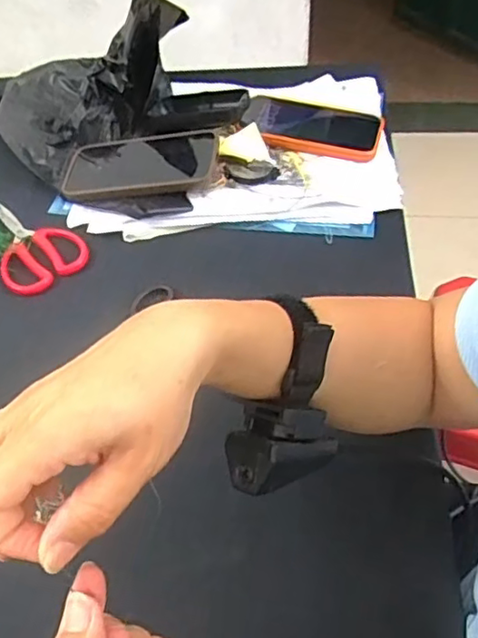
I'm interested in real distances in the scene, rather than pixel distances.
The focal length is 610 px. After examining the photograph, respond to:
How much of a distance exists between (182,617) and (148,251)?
0.34 metres

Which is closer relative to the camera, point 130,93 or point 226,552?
point 226,552

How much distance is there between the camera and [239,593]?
40.3 centimetres

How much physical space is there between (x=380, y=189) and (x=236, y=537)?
0.37m

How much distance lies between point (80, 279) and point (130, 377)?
342 mm

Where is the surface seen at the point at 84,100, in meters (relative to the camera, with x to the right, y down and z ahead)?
(-0.173, -0.245, 0.675)

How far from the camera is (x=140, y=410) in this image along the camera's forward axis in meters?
0.26

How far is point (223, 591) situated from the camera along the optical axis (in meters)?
0.40

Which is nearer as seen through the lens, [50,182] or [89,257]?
[89,257]

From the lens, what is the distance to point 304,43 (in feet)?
5.26

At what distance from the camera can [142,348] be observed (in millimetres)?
268

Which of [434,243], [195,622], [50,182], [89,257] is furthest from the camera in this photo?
[434,243]

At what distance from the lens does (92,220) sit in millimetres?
612

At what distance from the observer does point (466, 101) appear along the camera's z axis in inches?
77.79

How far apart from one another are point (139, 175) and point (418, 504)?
50.5cm

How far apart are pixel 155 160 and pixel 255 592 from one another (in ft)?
1.67

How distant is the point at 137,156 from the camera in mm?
727

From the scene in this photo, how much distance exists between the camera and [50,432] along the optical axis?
0.24m

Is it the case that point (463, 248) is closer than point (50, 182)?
No

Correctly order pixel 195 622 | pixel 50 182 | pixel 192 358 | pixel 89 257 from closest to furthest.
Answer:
pixel 192 358 → pixel 195 622 → pixel 89 257 → pixel 50 182

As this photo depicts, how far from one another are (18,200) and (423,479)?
0.48 m

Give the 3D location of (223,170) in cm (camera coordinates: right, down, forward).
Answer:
(-1.6, -15.4, 63.4)

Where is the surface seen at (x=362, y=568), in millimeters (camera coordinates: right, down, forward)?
(84, 171, 424)
